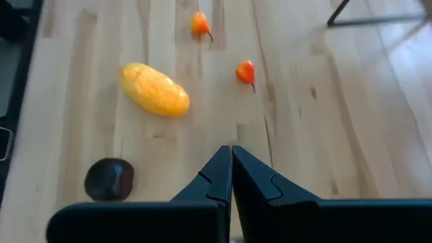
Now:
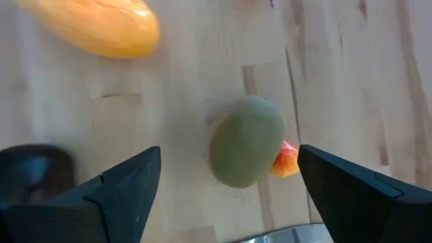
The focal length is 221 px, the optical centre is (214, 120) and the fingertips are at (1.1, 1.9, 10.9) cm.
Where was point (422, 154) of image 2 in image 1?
[364, 188]
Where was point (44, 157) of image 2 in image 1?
[120, 165]
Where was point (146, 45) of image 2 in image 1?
[181, 110]
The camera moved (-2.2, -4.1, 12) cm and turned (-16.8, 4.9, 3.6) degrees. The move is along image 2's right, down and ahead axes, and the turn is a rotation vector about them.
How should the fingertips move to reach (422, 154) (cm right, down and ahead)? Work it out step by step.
In image 1: (364, 188)
Lens distortion: small
Without the rotation = (364, 188) rotated by (16.8, -4.9, -3.6) degrees = (335, 111)
Shift in x = 335 - 422 = -87 px
Pixels from centre = 335 - 214 = 121 px
Depth = (focal length × move right - pixels from centre × move ahead) / shift = (221 × (-2.2) - 121 × 12) / (-87) = (-486.2 - 1452) / (-87) = -1938.2 / (-87) = 22.3 cm
Right of the camera ≈ 21.3 cm
Down from the camera ≈ 3.5 cm
From the fingertips = (right, down, depth) - fingertips = (21.3, 3.5, 22.3) - (1.1, 1.9, 10.9) = (20.2, 1.6, 11.4) cm
Is that point where the fingertips would close? no
